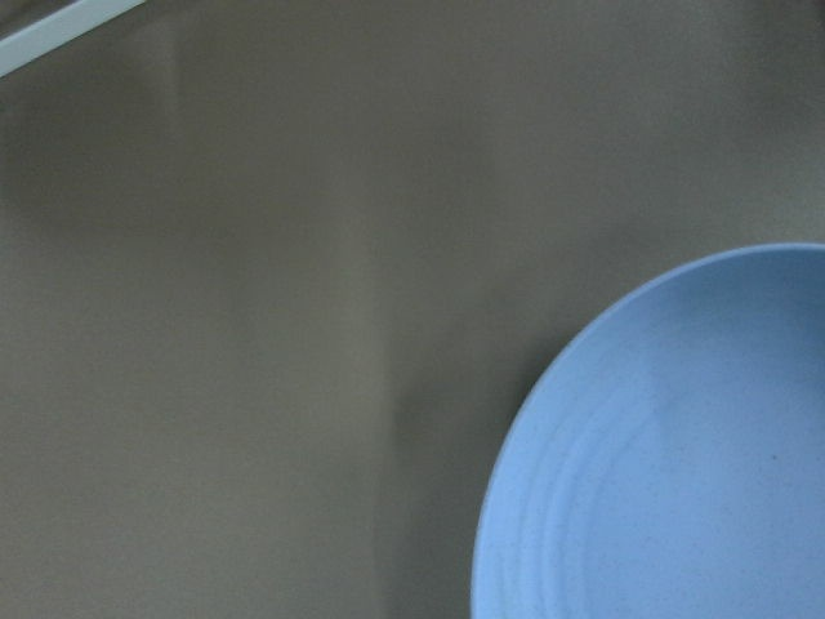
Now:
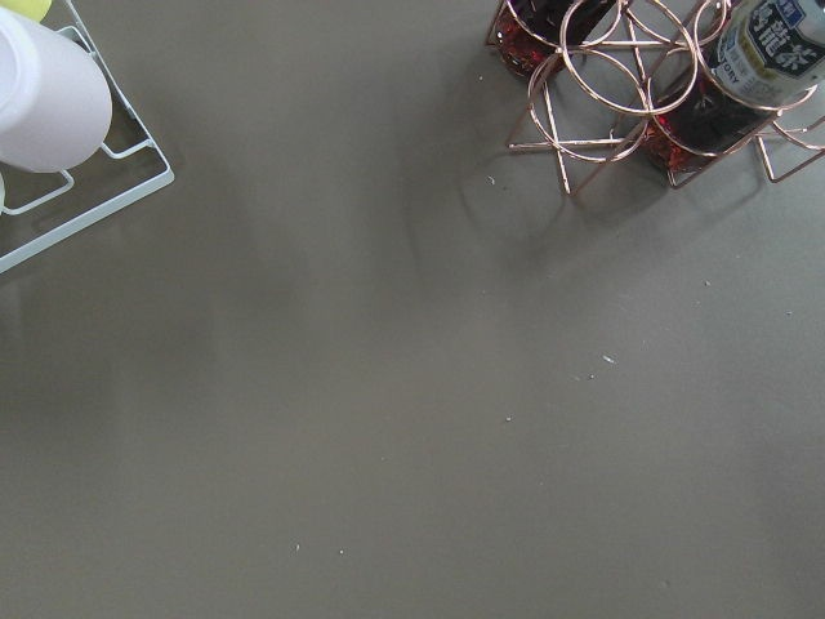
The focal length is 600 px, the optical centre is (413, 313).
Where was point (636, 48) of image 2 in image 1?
out of view
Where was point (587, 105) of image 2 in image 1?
out of view
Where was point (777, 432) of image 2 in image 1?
out of view
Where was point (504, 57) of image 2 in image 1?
out of view
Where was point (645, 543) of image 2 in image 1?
out of view
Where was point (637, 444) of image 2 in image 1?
out of view
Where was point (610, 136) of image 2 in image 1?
out of view
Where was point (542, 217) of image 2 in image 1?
out of view
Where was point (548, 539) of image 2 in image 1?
out of view
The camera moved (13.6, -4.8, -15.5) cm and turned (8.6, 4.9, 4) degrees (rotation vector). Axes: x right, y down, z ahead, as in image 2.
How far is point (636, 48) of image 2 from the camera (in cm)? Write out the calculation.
Same point in image 1: out of view, so can't triangulate
Estimated depth ≈ 49.3 cm
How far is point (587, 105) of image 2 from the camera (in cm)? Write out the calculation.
Same point in image 1: out of view, so can't triangulate
Estimated depth ≈ 47.6 cm
